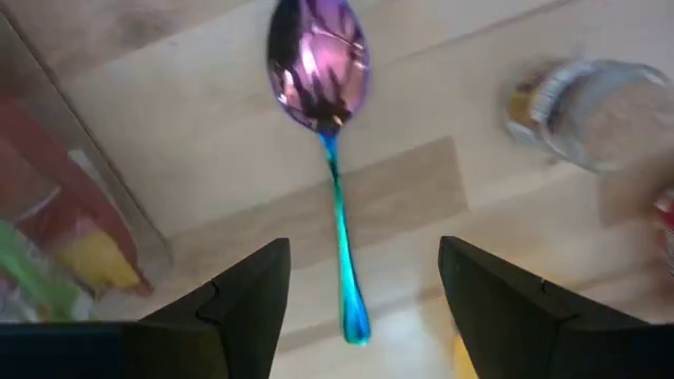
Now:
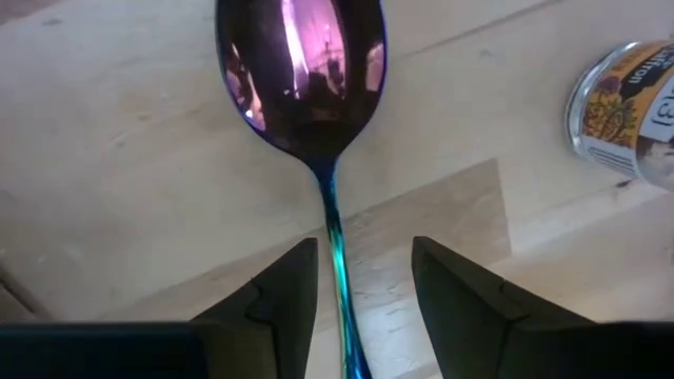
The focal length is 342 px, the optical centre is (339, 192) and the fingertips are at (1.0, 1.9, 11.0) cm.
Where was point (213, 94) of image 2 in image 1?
[262, 87]
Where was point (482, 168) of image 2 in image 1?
[443, 143]
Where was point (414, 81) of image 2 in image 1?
[393, 81]
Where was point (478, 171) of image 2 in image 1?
[440, 144]
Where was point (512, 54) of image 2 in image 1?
[459, 65]
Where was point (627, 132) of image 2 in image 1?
[525, 116]
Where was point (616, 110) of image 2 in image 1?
[522, 103]
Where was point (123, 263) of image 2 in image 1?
[200, 197]
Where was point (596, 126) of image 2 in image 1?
[514, 115]
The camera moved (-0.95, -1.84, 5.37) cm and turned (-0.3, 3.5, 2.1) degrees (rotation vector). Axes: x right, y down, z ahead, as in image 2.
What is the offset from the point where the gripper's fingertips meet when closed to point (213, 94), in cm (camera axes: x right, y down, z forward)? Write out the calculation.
In image 1: (262, 87)
Lens distortion: small
With the camera's turn undone = (262, 87) rotated by (0.3, -3.5, -2.1) degrees = (236, 87)
Shift in x = 236 - 213 = 23 px
Pixels from centre = 236 - 339 = -103 px
Depth = (focal length · move right - pixels from centre · move ahead) / shift = (342 · (-0.95) - (-103) · 5.37) / 23 = (-324.9 - (-553.11)) / 23 = 228.21 / 23 = 9.9 cm
Right of the camera = (x - centre x) · depth / focal length = (213 - 339) · 9.9 / 342 = -3.6 cm
Down from the camera = (y - centre y) · depth / focal length = (94 - 192) · 9.9 / 342 = -2.8 cm
Offset = (right, down, depth) - fingertips = (-3.6, -2.8, 9.9) - (1.0, 1.9, 11.0) = (-4.6, -4.7, -1.1) cm
Between the fingers? no
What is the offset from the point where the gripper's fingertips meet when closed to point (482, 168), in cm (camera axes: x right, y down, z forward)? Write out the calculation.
In image 1: (443, 143)
Lens distortion: small
With the camera's turn undone = (443, 143) rotated by (0.3, -3.5, -2.1) degrees = (419, 139)
Shift in x = 419 - 482 = -63 px
Pixels from centre = 419 - 339 = 80 px
Depth = (focal length · move right - pixels from centre · move ahead) / shift = (342 · (-0.95) - 80 · 5.37) / (-63) = (-324.9 - 429.6) / (-63) = -754.5 / (-63) = 12.0 cm
Right of the camera = (x - centre x) · depth / focal length = (482 - 339) · 12.0 / 342 = 5.0 cm
Down from the camera = (y - centre y) · depth / focal length = (168 - 192) · 12.0 / 342 = -0.8 cm
Offset = (right, down, depth) - fingertips = (5.0, -0.8, 12.0) - (1.0, 1.9, 11.0) = (4.0, -2.7, 1.0) cm
Between the fingers? no
